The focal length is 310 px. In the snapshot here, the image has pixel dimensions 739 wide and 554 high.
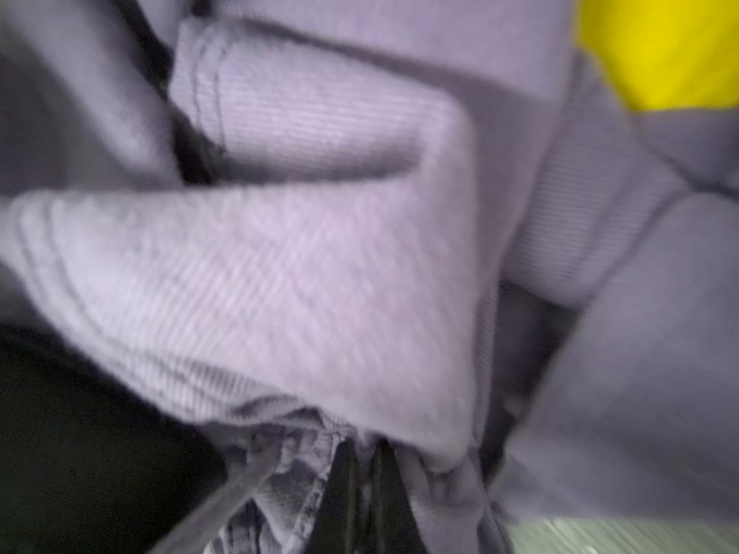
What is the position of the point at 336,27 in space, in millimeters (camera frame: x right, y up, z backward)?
(-7, 49, -65)

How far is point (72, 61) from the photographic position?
7.0cm

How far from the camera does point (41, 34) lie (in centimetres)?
7.0

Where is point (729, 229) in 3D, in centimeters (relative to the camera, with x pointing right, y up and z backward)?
(8.1, 1.0, -7.1)

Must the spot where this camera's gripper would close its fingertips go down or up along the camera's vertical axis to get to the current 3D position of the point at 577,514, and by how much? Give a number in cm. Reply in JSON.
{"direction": "down", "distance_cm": 2.2}

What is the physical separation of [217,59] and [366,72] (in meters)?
0.032

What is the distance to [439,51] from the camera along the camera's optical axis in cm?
6.6

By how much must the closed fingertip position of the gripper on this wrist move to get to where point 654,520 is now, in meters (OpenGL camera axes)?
(0.087, -0.018, 0.000)

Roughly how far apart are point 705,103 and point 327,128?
3.31 inches

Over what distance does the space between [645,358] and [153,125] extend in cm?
13.4

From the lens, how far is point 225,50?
66mm

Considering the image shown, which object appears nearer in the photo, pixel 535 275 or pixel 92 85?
pixel 92 85

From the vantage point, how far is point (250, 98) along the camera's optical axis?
0.066m

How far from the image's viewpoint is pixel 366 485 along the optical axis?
74 mm

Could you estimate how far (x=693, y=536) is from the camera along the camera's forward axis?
91 millimetres

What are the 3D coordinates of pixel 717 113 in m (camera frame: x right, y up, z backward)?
(0.077, 0.034, -0.070)

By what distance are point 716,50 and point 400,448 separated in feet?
0.361

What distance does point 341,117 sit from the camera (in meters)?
0.064

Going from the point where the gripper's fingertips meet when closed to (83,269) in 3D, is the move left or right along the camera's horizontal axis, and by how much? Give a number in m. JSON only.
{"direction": "left", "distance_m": 0.049}

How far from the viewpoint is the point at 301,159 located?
0.067 metres

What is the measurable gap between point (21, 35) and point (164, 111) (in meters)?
0.035

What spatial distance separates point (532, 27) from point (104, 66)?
3.70 inches

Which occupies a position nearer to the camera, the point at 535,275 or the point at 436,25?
the point at 436,25

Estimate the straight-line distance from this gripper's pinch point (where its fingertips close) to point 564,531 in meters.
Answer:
0.074
